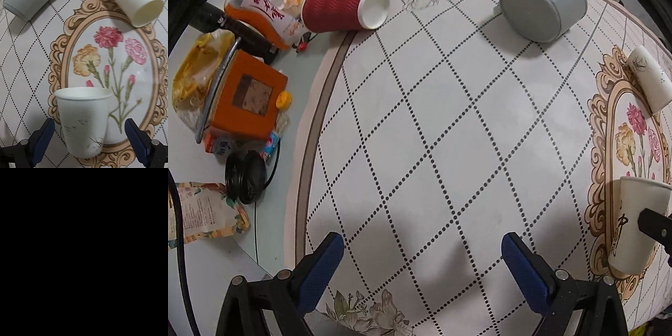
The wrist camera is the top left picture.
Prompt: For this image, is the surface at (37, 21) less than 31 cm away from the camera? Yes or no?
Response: yes

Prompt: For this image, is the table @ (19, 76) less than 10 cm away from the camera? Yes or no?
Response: no

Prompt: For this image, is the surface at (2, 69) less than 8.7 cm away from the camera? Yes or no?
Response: no

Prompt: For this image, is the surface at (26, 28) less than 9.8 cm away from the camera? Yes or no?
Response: no

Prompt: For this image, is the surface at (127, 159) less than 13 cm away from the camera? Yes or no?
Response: no

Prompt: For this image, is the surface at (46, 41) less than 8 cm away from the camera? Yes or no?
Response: no

